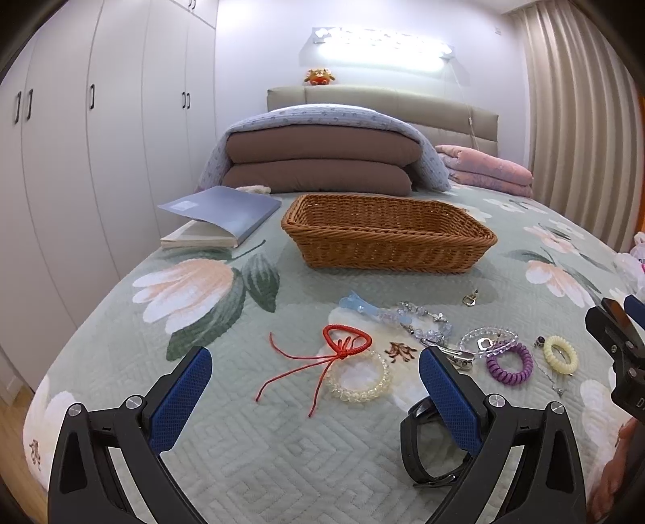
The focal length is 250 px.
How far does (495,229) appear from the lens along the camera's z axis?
0.499 m

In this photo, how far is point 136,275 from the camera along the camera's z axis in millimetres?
326

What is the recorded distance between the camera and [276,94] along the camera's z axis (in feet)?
4.763

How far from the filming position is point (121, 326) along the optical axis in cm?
22.1

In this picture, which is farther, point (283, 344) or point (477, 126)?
point (477, 126)

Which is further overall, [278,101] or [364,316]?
[278,101]

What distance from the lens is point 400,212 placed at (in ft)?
1.370

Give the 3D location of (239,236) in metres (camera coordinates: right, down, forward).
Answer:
(-0.130, -0.066, 0.397)

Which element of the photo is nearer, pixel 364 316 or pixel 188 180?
pixel 364 316

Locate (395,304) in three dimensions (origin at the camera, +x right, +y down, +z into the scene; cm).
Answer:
(8.4, 3.1, 25.9)

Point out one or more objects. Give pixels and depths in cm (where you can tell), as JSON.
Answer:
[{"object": "red cord", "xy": [323, 359]}, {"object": "basket", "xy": [387, 237], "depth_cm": 26.3}, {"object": "clear bead bracelet", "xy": [358, 381]}]

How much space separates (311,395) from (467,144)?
209.9 cm

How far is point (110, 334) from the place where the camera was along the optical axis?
207mm

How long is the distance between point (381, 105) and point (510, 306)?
1.762m

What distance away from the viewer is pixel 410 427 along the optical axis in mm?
125

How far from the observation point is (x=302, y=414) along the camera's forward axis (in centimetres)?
15.5

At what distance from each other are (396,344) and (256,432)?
140 mm

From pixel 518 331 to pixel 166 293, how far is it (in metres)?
0.426
